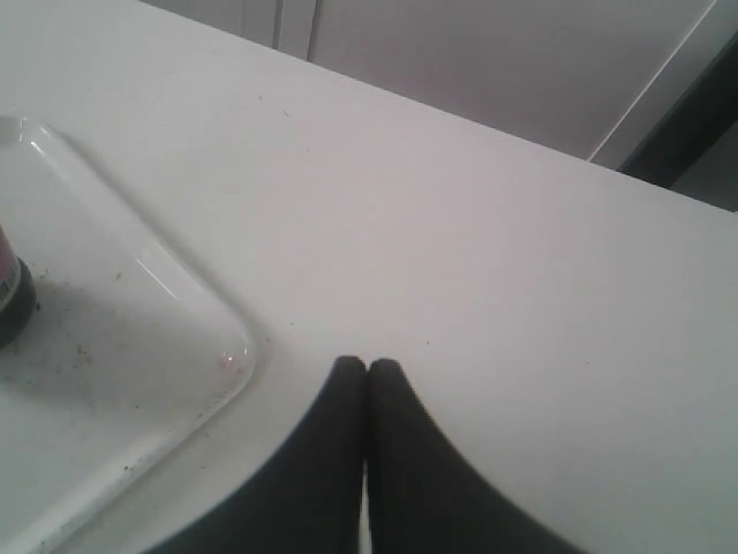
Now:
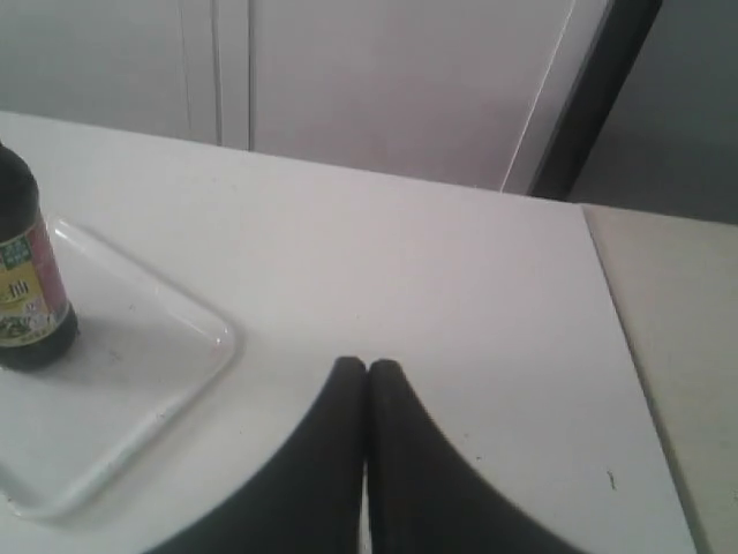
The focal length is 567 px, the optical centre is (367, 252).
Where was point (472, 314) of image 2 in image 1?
[579, 367]
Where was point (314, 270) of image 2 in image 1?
[375, 262]
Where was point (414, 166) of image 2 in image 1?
[497, 106]
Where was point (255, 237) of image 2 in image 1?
[303, 197]
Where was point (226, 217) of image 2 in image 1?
[268, 160]
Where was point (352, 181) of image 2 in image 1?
[440, 135]
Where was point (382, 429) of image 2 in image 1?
on the gripper
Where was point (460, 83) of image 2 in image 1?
[584, 14]
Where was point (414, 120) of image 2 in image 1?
[512, 50]
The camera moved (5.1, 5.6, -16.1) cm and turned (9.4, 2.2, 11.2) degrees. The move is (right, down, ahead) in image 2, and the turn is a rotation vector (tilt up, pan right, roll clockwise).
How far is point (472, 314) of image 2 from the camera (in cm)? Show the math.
In image 1: (579, 367)
Lens distortion: small
Corrected for the turn = (579, 367) rotated by (-9.4, -2.2, -11.2) degrees = (591, 421)
Disparity in x = 591 − 472 = 119 px
Pixels from centre = 591 − 367 = 224 px
Depth = (focal length × move right − pixels from centre × move ahead) ÷ disparity = (567 × 5.1 − 224 × (-16.1)) ÷ 119 = (2891.7 − (-3606.4)) ÷ 119 = 6498.1 ÷ 119 = 54.6 cm
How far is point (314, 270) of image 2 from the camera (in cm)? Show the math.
In image 1: (375, 262)
Lens distortion: small
Corrected for the turn = (375, 262) rotated by (-9.4, -2.2, -11.2) degrees = (364, 356)
Disparity in y = 356 − 270 = 86 px
Pixels from centre = 356 − 252 = 104 px
Depth = (focal length × move down − pixels from centre × move ahead) ÷ disparity = (567 × 5.6 − 104 × (-16.1)) ÷ 86 = (3175.2 − (-1674.4)) ÷ 86 = 4849.6 ÷ 86 = 56.4 cm
